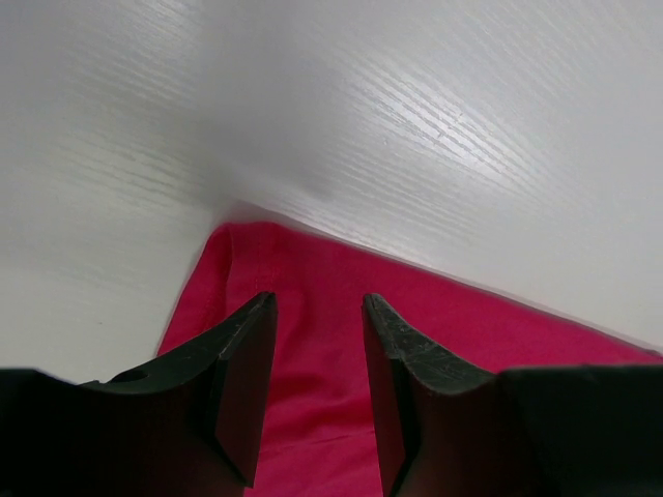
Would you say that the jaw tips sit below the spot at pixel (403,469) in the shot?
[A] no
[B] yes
A
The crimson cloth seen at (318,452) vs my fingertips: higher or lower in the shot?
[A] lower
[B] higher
A
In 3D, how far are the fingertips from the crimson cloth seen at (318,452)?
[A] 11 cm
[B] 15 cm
B
